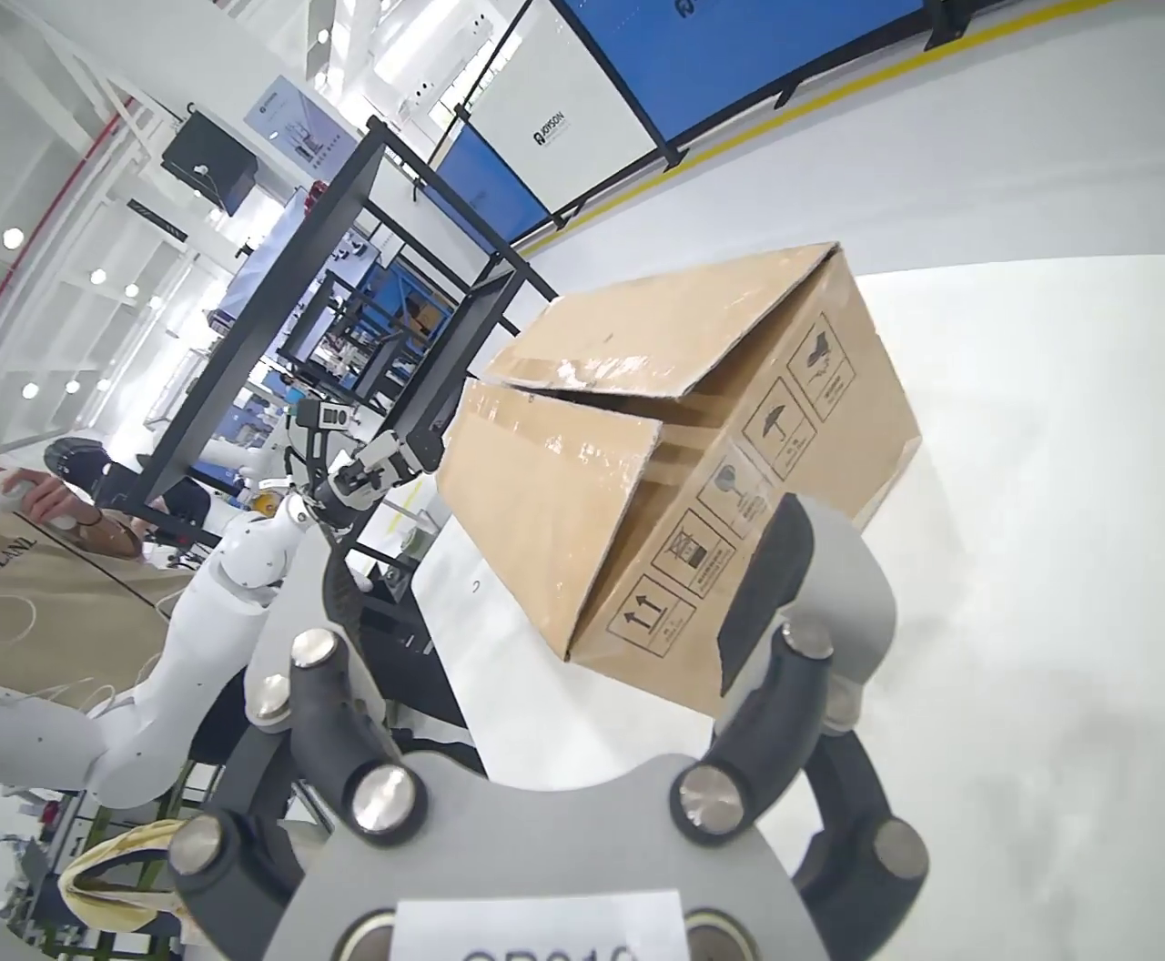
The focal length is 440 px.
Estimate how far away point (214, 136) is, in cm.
278.2
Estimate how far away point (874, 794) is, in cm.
7.1
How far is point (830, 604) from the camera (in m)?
0.077
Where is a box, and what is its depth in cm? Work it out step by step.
Pixel: (674, 438)
Endpoints: (534, 626), (832, 243)
Apparent span = √((832 − 534)² + (626 − 243)²) = 485 px
True span ≈ 24.3 cm
Depth = focal length × true span ÷ apparent span = 440 × 24.3 ÷ 485 = 22.0 cm
